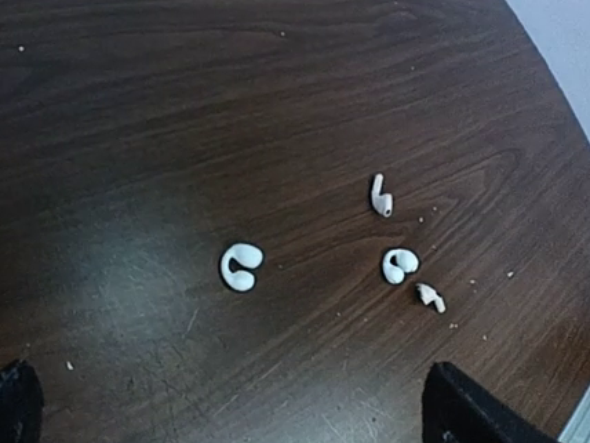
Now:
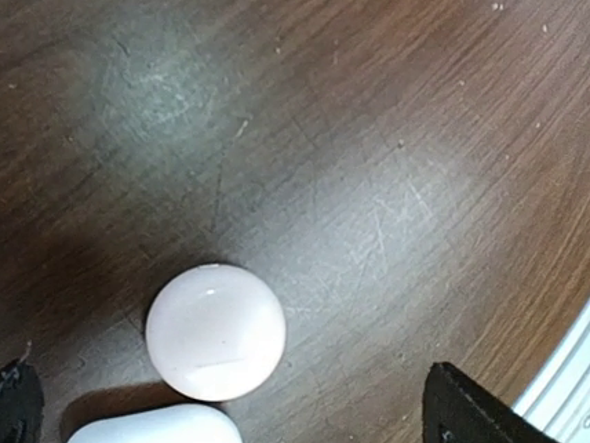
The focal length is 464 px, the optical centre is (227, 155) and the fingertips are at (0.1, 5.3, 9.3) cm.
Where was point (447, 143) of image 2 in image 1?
[404, 419]
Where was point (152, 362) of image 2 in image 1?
out of view
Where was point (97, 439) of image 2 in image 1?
out of view
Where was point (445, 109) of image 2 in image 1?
[406, 398]
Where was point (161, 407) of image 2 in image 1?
out of view
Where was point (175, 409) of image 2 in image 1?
out of view
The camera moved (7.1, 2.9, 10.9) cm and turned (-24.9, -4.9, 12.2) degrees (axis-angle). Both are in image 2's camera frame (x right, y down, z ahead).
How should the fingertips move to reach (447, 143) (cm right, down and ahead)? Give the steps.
In image 1: (404, 419)
Lens distortion: too large to triangulate
Estimated depth ≈ 19.6 cm
Right of the camera ≈ 10.1 cm
Down from the camera ≈ -0.5 cm
Offset = (right, down, depth) − fingertips = (10.1, -0.5, 19.6) − (0.1, 5.3, 9.3) = (10.0, -5.8, 10.3) cm
Is that point where the fingertips would close? no
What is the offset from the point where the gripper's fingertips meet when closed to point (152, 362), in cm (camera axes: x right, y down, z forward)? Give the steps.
In image 1: out of view, so can't triangulate
Estimated depth ≈ 14.5 cm
Right of the camera ≈ -2.5 cm
Down from the camera ≈ 7.0 cm
Offset = (right, down, depth) − fingertips = (-2.5, 7.0, 14.5) − (0.1, 5.3, 9.3) = (-2.6, 1.7, 5.2) cm
Is that point where the fingertips would close? no
